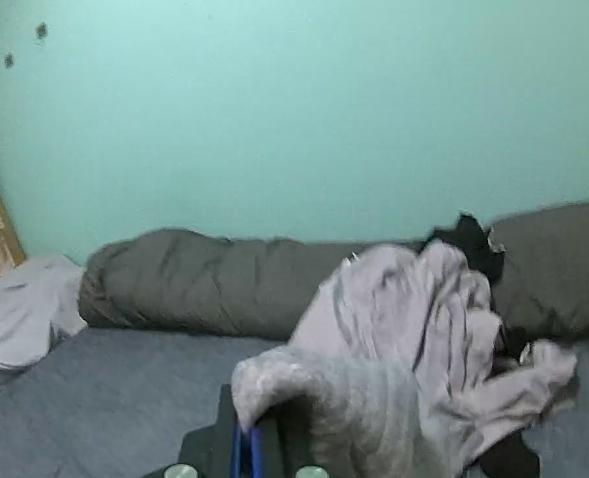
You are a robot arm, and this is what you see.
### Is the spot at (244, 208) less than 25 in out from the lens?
No

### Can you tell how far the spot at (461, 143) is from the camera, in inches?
Approximately 39.8 in.

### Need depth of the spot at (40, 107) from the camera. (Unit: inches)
The spot at (40, 107) sits about 53.7 in away.

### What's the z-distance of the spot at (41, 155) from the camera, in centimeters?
Maybe 144.5 cm.

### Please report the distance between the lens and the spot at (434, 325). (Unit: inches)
I'd estimate 27.0 in.

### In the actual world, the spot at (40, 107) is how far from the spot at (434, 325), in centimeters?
That's roughly 162.1 cm.

